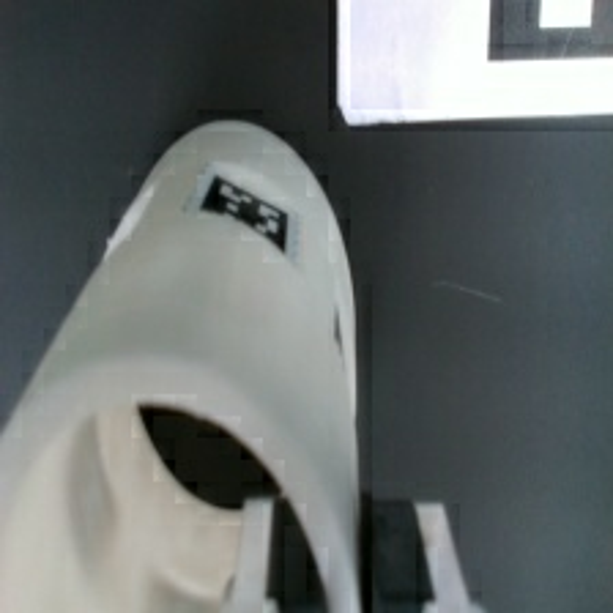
depth at the spot at x=36, y=414: 76 mm
the spot at x=365, y=146 z distance from camera: 156 mm
the spot at x=151, y=502 distance from the spot at x=291, y=455: 81 mm
the spot at x=296, y=94 camera depth: 152 mm
the spot at x=485, y=94 depth from viewpoint: 154 mm
the spot at x=291, y=455 depth from viewpoint: 79 mm
